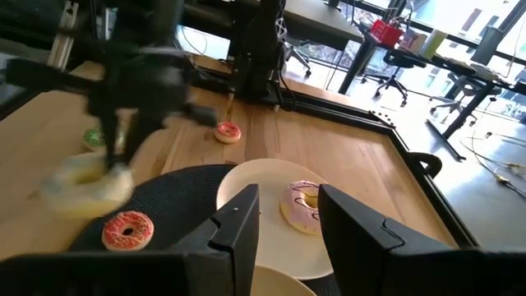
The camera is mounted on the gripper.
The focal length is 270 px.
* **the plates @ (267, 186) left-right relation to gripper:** Left.
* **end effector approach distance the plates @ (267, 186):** 27.5 centimeters.
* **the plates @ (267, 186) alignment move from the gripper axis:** Left 1.2 centimeters, down 14.7 centimeters.
